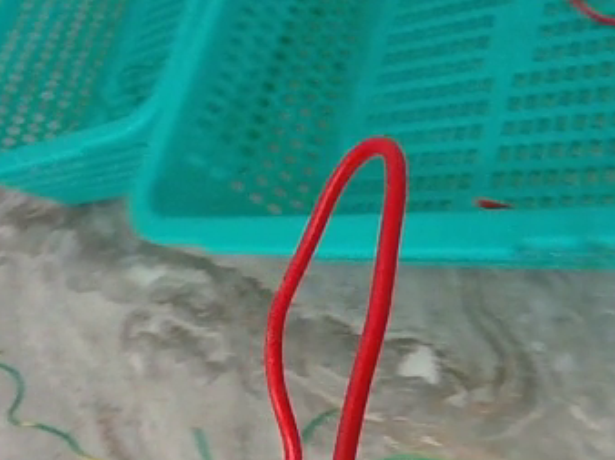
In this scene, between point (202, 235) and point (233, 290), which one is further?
point (233, 290)

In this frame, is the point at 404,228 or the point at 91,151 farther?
the point at 91,151

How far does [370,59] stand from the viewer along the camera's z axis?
0.450 metres

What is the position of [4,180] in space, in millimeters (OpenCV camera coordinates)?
(-220, -35, 525)

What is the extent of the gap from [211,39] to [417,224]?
189 millimetres

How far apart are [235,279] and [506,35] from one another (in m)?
0.211

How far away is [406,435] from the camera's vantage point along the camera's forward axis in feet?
1.058

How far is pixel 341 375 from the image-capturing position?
359 mm

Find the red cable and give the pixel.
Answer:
(379, 286)

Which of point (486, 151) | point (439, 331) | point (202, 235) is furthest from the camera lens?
point (486, 151)

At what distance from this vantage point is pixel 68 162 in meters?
0.440

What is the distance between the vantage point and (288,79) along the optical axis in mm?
412

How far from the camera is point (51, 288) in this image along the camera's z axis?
546 millimetres

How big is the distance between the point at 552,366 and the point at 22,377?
381mm

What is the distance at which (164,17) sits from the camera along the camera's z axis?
634 mm

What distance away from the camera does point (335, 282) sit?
0.389 m

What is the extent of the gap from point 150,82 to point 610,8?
1.202ft

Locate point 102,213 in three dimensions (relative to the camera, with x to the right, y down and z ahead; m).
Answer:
(-0.157, -0.012, 0.554)
